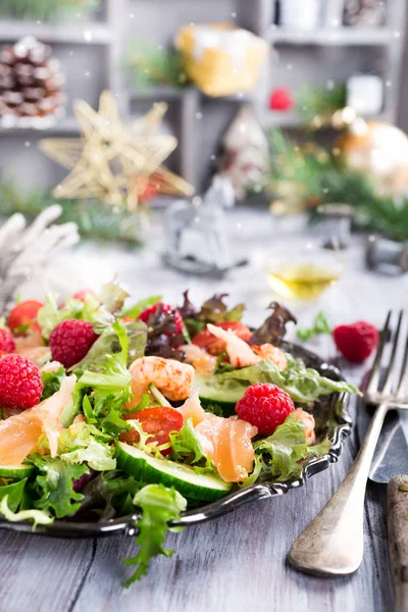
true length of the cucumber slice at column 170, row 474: 4.1 centimetres
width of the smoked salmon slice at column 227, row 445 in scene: 2.8 centimetres
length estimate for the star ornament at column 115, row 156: 14.7 centimetres
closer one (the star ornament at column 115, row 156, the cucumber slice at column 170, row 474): the cucumber slice
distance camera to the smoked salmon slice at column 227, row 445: 41.3 centimetres
